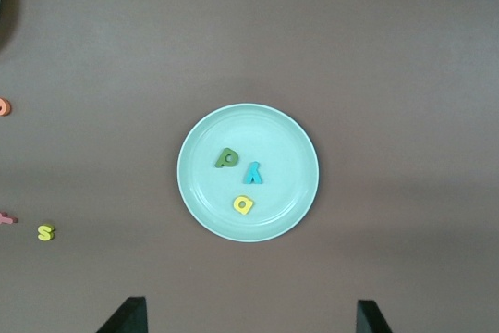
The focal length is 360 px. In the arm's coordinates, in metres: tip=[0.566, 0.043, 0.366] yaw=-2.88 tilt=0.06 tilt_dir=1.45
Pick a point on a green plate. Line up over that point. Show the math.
Green plate: at (276, 134)
Where the gripper would land: (274, 175)
Error right in the picture ≈ 0.005 m
Error up in the picture ≈ 0.060 m
Picture right, in the arm's axes = (cos(yaw), sin(yaw)) = (cos(-2.88), sin(-2.88)) = (-0.966, -0.259)
Picture up, in the arm's axes = (-sin(yaw), cos(yaw)) = (0.259, -0.966)
Move = error right · picture right + error up · picture up = 0.005 · (-0.966, -0.259) + 0.060 · (0.259, -0.966) = (0.011, -0.059) m
New position = tip + move = (0.566, 0.043) + (0.011, -0.059) = (0.577, -0.016) m
Length of the move = √(0.011² + (-0.059)²) = 0.060 m
Lined up to begin with (within 0.02 m)? 0.060 ≥ 0.02, so no
